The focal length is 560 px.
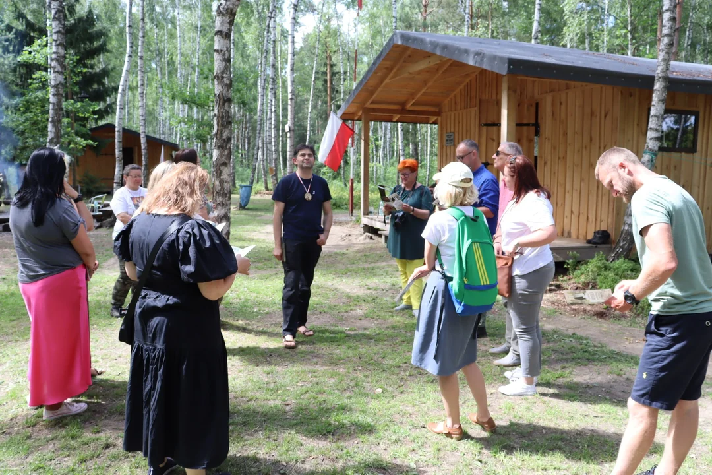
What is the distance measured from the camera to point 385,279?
8.62 metres

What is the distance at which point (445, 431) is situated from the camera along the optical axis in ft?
11.1

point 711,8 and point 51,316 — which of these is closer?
point 51,316

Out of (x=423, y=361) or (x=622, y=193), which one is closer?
(x=622, y=193)

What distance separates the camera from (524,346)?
3.84 m

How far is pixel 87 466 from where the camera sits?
3.05m

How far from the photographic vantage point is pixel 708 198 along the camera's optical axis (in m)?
9.55

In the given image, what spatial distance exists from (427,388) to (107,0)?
106 ft

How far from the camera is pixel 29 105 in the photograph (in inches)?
755

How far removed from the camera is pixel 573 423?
361cm

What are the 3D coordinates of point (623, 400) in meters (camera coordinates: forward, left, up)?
(4.00, -1.93, -1.18)

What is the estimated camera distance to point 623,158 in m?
2.53

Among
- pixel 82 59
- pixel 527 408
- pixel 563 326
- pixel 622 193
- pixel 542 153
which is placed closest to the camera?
pixel 622 193

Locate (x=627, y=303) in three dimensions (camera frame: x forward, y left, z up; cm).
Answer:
(249, -121, -30)

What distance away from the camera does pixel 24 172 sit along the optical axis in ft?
11.6

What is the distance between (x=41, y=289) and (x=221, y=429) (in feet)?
5.63

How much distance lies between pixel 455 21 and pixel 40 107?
2053cm

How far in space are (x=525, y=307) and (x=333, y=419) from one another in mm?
1505

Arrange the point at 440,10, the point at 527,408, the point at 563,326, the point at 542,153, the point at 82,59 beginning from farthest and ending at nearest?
the point at 440,10 > the point at 82,59 > the point at 542,153 > the point at 563,326 > the point at 527,408

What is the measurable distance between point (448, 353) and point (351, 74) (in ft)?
115

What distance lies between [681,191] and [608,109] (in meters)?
7.09

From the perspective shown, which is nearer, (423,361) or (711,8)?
(423,361)

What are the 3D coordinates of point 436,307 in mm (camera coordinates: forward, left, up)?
(3160, -455, -395)
